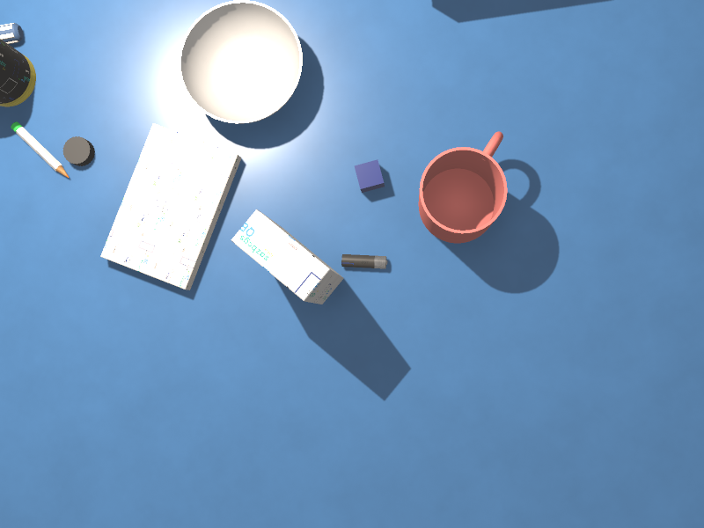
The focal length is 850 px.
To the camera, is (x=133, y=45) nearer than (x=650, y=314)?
No

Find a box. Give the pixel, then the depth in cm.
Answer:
(287, 259), 80.0 cm

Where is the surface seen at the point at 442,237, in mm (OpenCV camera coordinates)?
(99, -29, 928)

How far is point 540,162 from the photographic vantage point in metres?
0.96

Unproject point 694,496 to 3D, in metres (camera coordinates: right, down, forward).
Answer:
(0.373, 0.253, 0.920)

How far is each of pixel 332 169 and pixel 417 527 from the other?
1.358 feet

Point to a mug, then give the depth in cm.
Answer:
(462, 193), 95.6 cm

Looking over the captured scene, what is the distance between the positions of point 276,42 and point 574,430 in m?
0.55

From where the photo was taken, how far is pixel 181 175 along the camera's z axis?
3.151ft

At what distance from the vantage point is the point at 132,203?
962 mm

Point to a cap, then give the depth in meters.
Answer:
(78,151), 0.978 meters

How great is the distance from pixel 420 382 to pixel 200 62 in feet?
1.45

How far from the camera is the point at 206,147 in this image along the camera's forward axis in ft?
3.15

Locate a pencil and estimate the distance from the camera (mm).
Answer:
(39,148), 987 mm

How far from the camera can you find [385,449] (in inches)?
37.27

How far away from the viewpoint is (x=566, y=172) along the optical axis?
953 millimetres

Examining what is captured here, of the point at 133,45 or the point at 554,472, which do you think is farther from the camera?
the point at 133,45

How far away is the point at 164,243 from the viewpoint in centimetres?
95.7

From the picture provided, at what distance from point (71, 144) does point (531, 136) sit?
528mm

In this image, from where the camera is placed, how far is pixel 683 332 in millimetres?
933
